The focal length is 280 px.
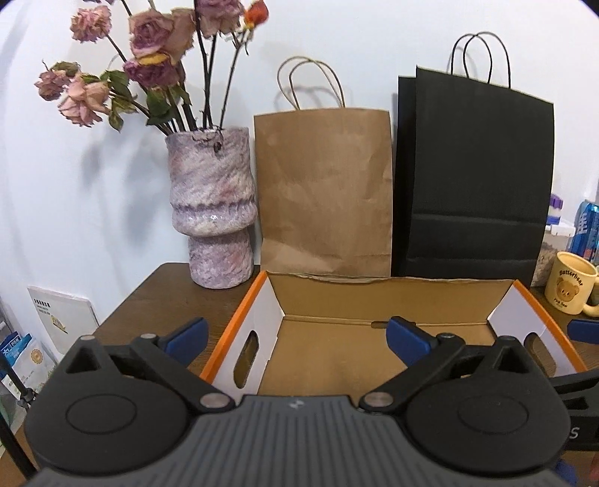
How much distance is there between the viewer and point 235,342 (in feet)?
0.750

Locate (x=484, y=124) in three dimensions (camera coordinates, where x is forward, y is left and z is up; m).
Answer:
(0.290, -0.254, 0.170)

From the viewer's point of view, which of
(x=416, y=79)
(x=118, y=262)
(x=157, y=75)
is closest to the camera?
(x=157, y=75)

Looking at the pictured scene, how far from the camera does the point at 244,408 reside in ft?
0.184

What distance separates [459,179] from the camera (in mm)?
324

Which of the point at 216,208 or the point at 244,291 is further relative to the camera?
the point at 244,291

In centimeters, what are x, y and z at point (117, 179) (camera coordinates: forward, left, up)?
(49.3, 38.4, 15.0)

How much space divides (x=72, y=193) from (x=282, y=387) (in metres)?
0.661

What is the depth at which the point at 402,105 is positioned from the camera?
13.81 inches

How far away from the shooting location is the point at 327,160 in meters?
0.384

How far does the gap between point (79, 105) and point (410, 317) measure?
49.0 cm

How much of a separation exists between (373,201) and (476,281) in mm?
183

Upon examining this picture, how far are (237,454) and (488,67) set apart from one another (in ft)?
1.930

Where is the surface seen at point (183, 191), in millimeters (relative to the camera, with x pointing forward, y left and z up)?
(356, 157, 80)

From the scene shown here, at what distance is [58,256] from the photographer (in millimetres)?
598

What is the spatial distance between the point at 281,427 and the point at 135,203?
586 millimetres

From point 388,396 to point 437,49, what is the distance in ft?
1.685

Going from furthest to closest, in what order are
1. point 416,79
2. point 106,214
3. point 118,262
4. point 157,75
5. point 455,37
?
point 118,262 → point 106,214 → point 455,37 → point 416,79 → point 157,75

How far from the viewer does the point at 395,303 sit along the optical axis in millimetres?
323

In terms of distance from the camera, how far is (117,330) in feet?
1.055

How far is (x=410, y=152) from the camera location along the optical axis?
0.339 meters

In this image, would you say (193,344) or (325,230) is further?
(325,230)

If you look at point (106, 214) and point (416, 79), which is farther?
point (106, 214)
